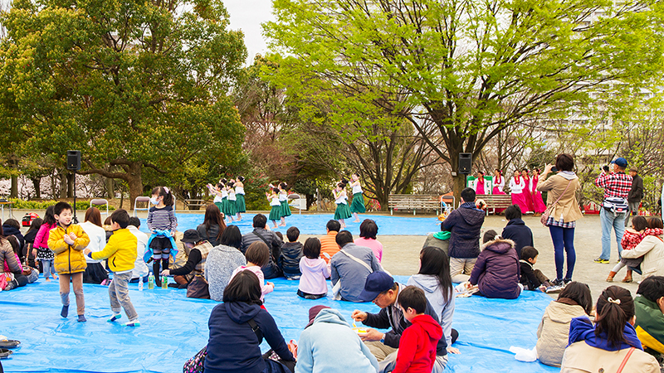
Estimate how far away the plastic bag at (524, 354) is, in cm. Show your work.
Edge pixels: (509, 350), (536, 350)
True size ≈ 24.5 cm
Size in the image = 536 − 509 = 27 px
Focal length ≈ 450 px
Distance from the camera = focal length × true size / size in the image = 450 × 24.5 / 27 = 408.3 cm
